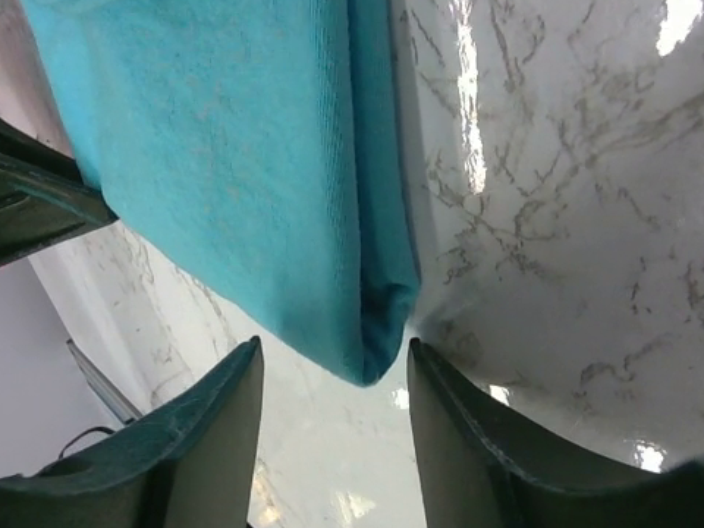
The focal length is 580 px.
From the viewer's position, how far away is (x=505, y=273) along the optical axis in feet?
0.378

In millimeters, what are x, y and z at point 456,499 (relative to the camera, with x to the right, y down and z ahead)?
(16, 36, 86)

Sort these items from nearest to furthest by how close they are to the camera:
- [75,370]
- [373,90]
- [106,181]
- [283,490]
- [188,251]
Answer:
[373,90] → [188,251] → [106,181] → [283,490] → [75,370]

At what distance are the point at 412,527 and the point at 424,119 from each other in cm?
15.9

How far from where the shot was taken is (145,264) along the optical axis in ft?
1.004

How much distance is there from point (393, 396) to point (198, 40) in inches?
4.38

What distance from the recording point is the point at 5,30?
0.972 ft

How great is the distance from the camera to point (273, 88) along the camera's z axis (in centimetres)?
11.8

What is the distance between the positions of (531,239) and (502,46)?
35 mm

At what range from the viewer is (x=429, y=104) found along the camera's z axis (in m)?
0.109

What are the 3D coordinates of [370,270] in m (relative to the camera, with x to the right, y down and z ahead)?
(0.004, 0.002, 0.131)

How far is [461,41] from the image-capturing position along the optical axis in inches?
3.85

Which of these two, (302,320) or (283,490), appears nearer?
(302,320)

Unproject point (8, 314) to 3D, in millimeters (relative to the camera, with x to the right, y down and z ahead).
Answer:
(-452, 66, 738)

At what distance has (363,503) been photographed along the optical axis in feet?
0.771

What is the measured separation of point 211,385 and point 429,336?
59mm

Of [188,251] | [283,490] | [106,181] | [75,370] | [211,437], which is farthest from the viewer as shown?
[75,370]

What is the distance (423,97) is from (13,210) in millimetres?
206

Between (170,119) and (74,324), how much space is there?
577mm

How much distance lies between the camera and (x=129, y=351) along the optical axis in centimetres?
46.8

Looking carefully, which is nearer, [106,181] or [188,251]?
[188,251]

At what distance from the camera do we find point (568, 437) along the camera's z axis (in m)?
0.124

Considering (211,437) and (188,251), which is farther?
(188,251)
